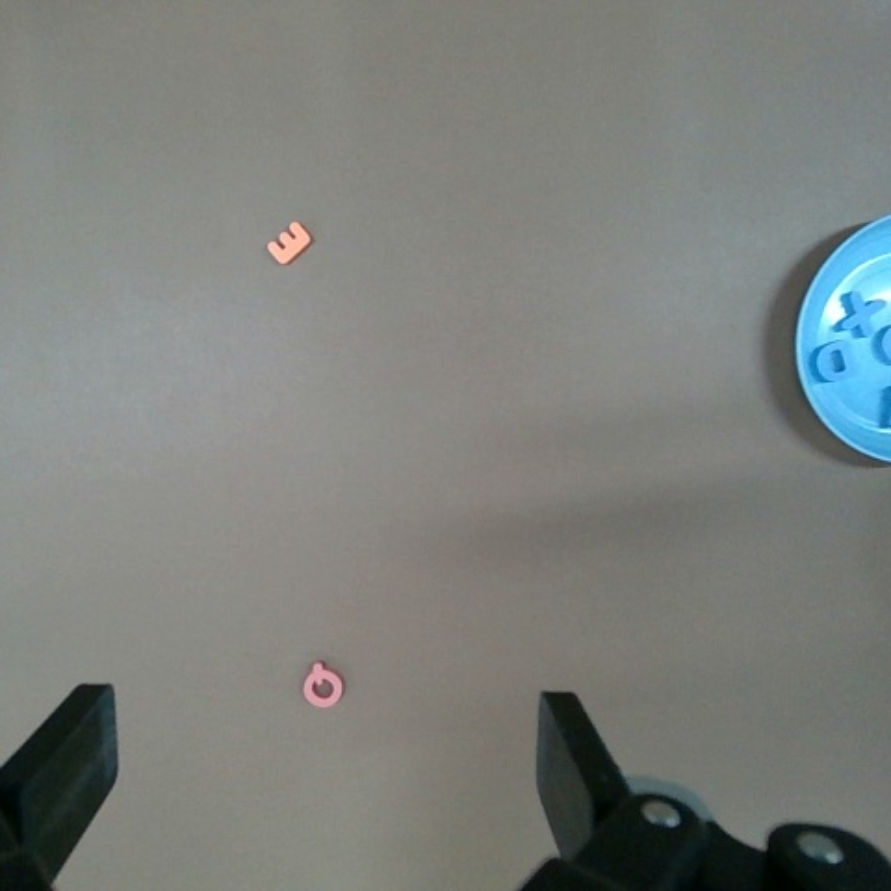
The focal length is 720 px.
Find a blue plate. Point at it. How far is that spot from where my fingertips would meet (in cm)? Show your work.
Where the fingertips would meet: pixel (328, 725), depth ≈ 16.4 cm
Blue plate: pixel (880, 314), depth ≈ 56.9 cm
Ahead = object depth - fingertip depth = 56.9 - 16.4 = 40.5 cm
Right of the fingertips ≈ 41.6 cm
Down from the fingertips ≈ -17.3 cm
Distance = √(ahead² + right² + down²) = √(40.5² + 41.6² + (-17.3)²) = 60.6 cm
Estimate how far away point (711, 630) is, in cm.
60.3
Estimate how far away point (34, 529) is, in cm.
60.9
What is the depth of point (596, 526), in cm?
59.7
